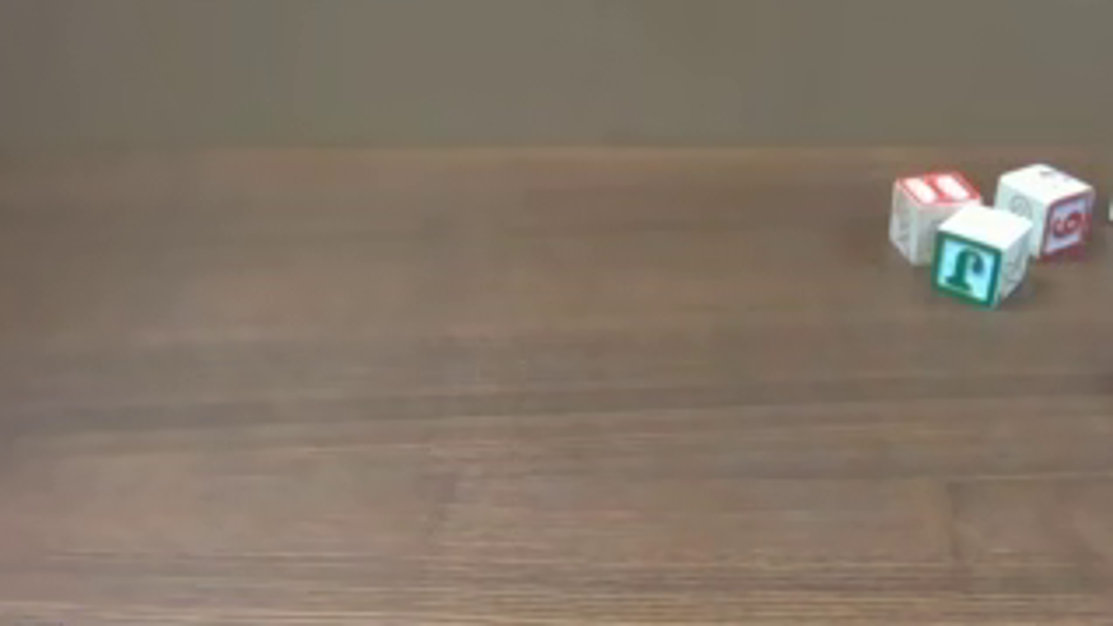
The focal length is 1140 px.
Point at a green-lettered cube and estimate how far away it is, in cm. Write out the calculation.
Position in the image: (981, 236)
Edges: (964, 300), (994, 210)
Apparent size = √((994 - 964)² + (300 - 210)²) = 95 px
Physical size ≈ 3.9 cm
Depth = focal length · physical size / apparent size = 1140 · 3.9 / 95 = 46.8 cm
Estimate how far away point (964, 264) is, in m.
0.468
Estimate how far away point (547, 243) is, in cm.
52.1
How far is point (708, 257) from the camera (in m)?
0.506
